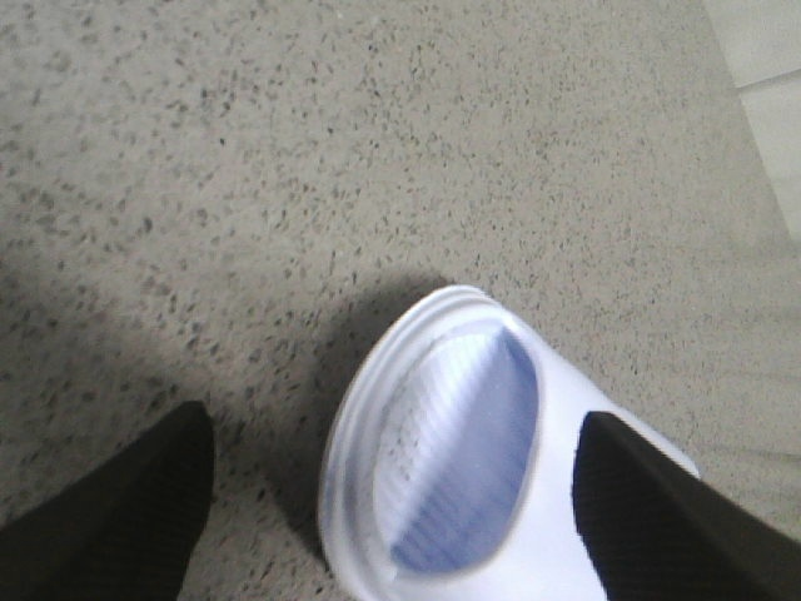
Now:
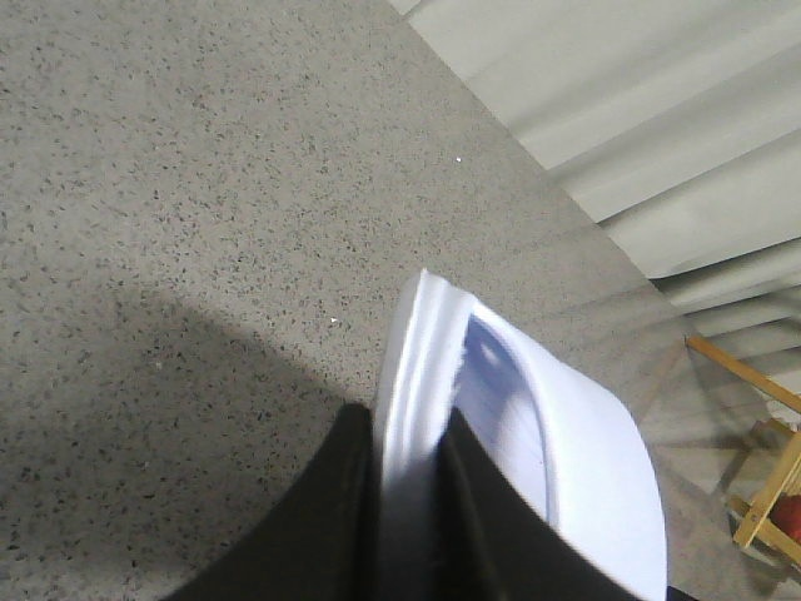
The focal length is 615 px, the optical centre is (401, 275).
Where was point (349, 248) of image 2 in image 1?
[632, 368]
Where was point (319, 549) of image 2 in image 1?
on the gripper
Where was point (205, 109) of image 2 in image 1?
[547, 163]
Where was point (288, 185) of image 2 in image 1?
[596, 275]
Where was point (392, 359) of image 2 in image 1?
moved
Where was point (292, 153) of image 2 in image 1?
[609, 235]
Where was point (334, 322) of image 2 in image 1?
hidden
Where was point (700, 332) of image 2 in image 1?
out of view
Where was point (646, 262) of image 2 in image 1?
out of view
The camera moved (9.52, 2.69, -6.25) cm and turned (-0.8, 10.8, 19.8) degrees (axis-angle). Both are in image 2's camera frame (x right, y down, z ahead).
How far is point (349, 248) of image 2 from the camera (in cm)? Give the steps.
Same point in image 1: (632, 368)
Lens distortion: small
Corrected for the turn = (632, 368) rotated by (0.8, -10.8, -19.8) degrees = (524, 295)
Shift in x = 524 - 349 = 175 px
Pixels from centre = 524 - 401 = 123 px
Depth = (focal length · move right - pixels from centre · move ahead) / shift = (615 · 9.52 - 123 · (-6.25)) / 175 = (5854.8 - (-768.75)) / 175 = 6623.55 / 175 = 37.8 cm
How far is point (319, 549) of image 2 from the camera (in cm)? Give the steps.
Same point in image 1: it moves with the camera, so can't triangulate
Depth by eye ≈ 7.0 cm
